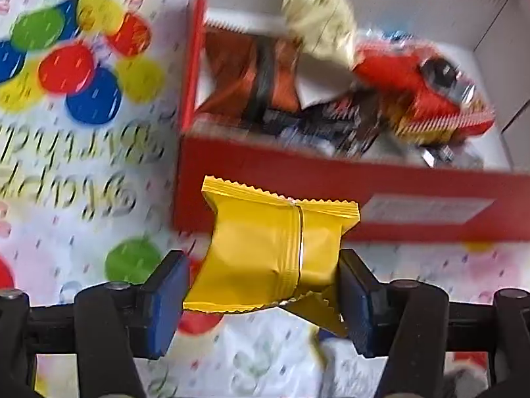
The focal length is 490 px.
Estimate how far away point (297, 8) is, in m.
0.339
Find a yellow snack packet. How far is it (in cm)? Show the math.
Location: (275, 247)
Edge pixels: (265, 307), (284, 197)
Apparent span = √((284 - 265)² + (307 - 197)²) = 112 px
True span ≈ 3.6 cm
Depth = focal length × true span / apparent span = 490 × 3.6 / 112 = 15.8 cm
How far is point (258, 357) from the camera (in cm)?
26.1
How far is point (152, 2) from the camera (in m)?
0.400
